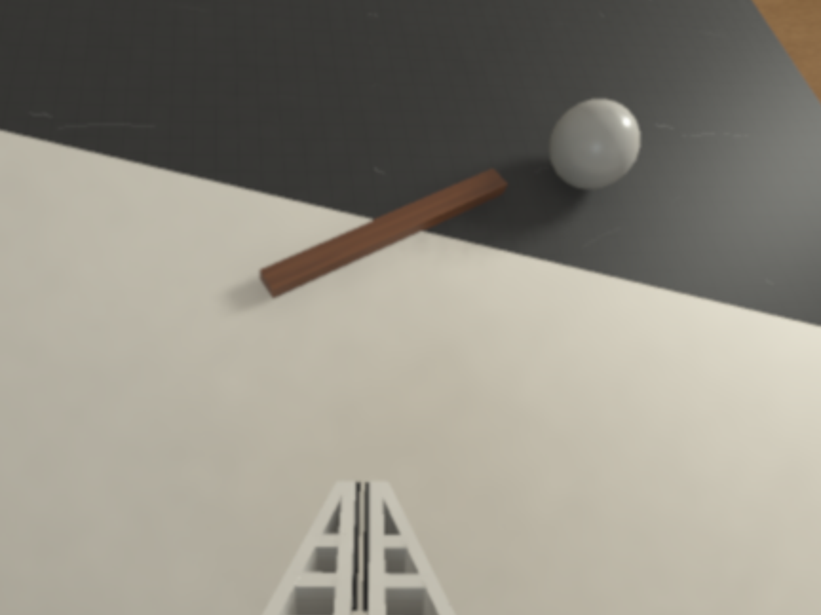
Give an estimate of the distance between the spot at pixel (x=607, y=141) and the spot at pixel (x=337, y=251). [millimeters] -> Around 148 millimeters.
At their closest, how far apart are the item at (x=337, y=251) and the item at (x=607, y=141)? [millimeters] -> Around 29 millimeters.
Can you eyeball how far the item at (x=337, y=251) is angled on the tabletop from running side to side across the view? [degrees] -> Around 35°.
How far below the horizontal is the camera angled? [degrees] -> Around 56°.
